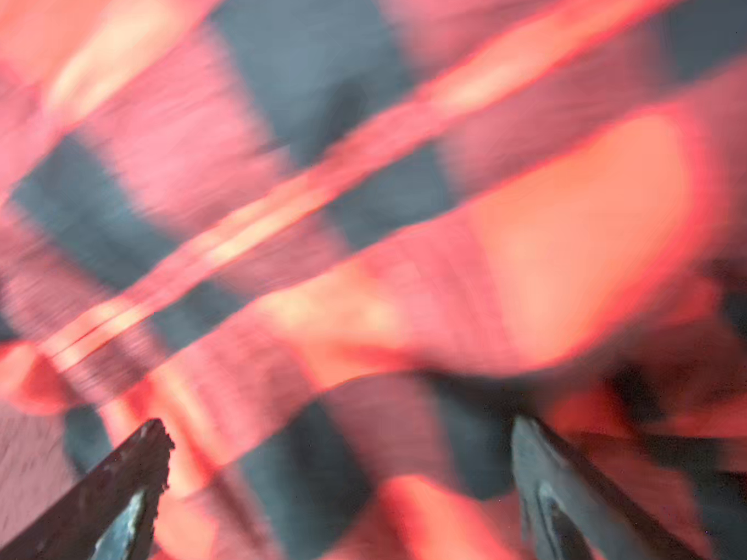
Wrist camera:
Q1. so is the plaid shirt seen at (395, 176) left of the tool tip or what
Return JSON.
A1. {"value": false}

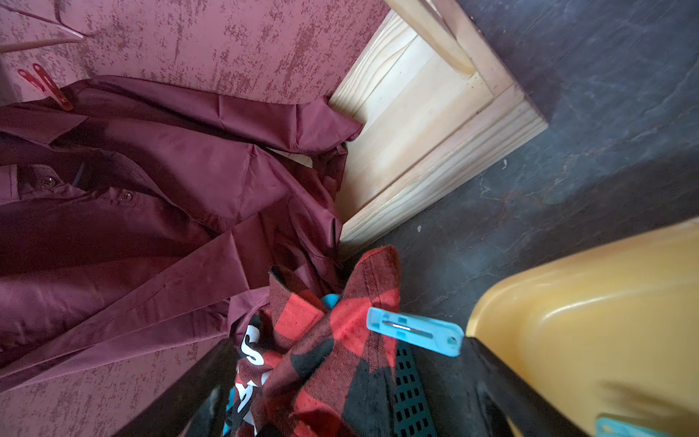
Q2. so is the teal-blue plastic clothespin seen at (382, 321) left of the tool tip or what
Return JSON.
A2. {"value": false}

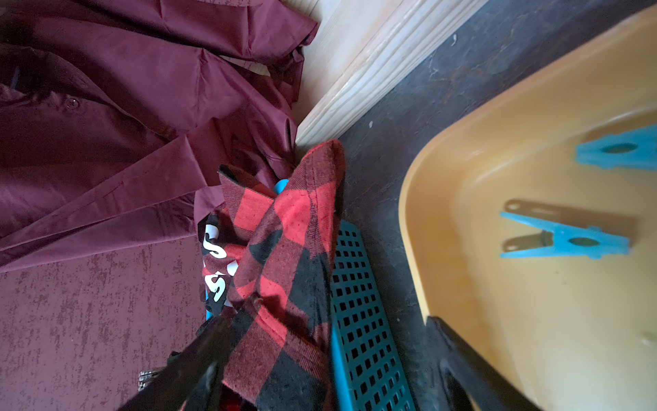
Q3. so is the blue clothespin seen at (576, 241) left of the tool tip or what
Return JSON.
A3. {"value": false}

